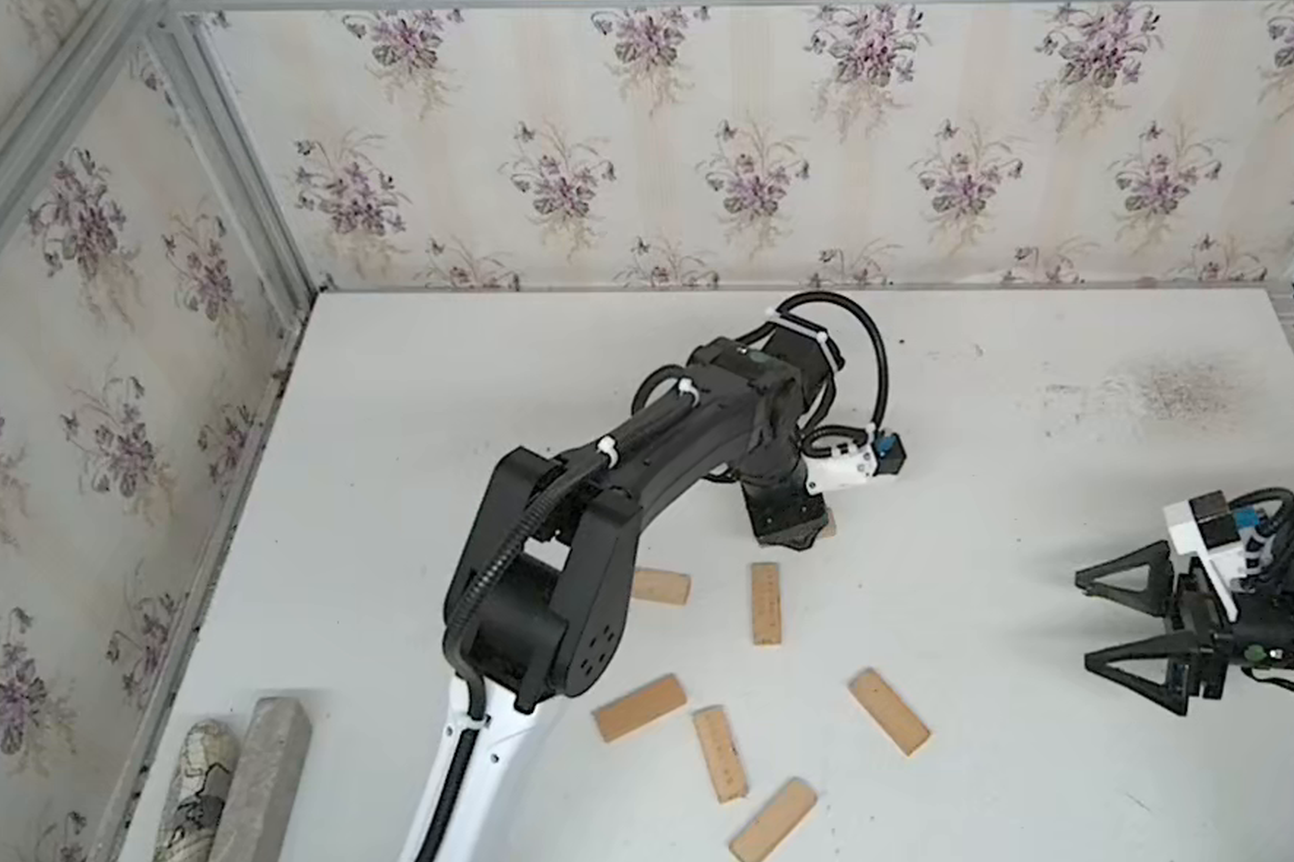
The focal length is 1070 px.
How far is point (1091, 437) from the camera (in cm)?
110.7
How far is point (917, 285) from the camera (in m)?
1.270
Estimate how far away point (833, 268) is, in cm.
125.3
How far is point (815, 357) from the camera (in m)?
0.878
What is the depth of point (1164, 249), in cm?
125.0
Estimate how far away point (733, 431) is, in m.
0.742
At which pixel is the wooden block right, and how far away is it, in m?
(885, 704), 0.913 m
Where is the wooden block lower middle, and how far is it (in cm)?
(725, 766), 87.3 cm
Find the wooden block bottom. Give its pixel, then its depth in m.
(757, 840), 0.837 m
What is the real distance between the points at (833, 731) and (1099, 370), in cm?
51.0
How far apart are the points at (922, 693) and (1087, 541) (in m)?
0.233
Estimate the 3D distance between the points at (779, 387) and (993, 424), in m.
0.403
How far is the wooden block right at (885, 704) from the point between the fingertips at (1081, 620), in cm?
18.5
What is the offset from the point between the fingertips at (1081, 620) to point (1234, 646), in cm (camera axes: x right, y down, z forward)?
9.6, 0.7, -6.0
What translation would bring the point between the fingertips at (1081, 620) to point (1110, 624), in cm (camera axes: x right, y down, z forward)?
6.1, 3.0, 12.2
